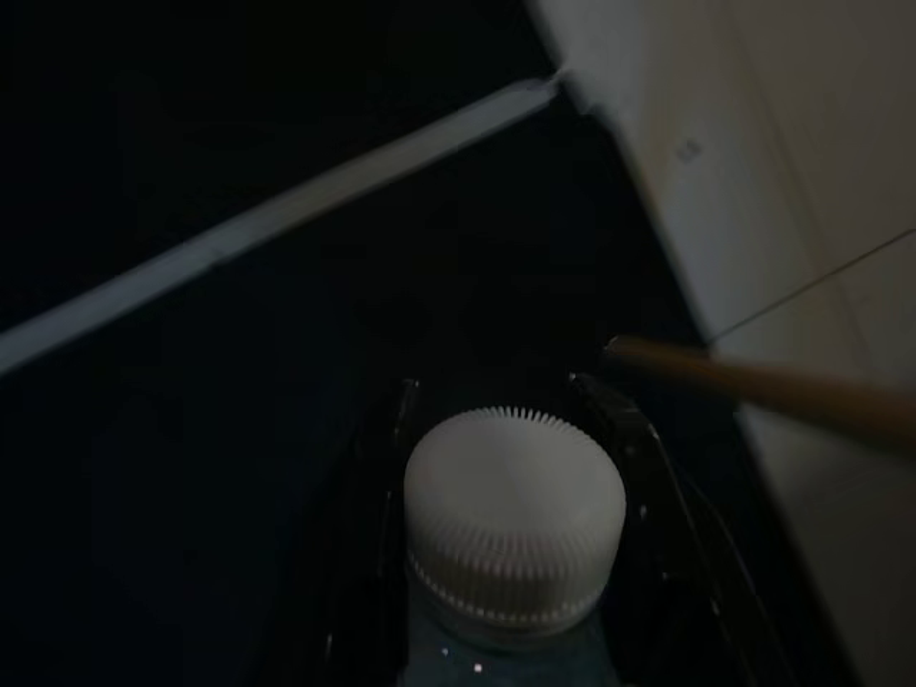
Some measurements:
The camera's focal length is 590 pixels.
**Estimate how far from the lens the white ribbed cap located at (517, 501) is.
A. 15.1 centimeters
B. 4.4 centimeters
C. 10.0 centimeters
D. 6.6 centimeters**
D

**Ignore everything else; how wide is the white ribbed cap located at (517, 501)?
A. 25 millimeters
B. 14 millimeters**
A

